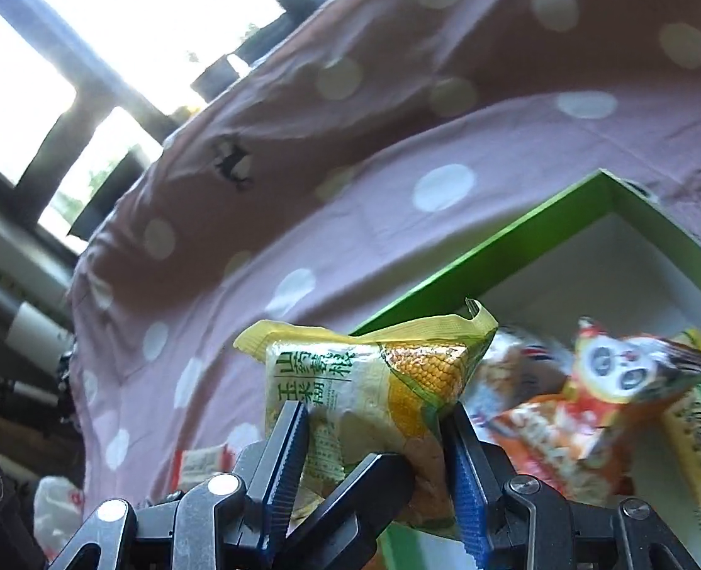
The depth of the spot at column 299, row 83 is 51.5 centimetres.
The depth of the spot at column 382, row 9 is 45.4 centimetres.
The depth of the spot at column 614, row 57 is 33.7 centimetres.
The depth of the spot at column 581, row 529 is 6.0 centimetres.
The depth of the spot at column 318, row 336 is 12.5 centimetres.
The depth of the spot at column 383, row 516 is 8.9 centimetres.
